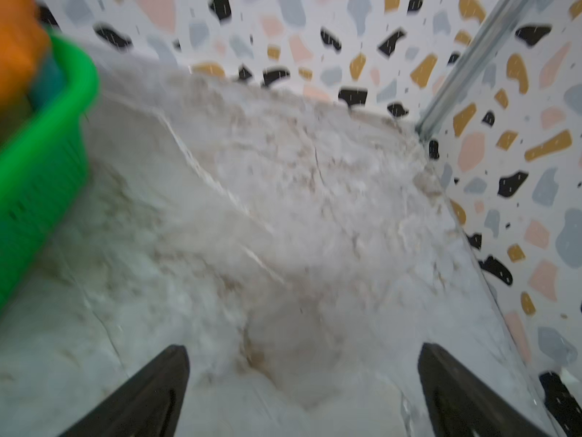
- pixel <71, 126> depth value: 17.0 cm
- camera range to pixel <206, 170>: 28.9 cm
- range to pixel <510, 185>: 33.2 cm
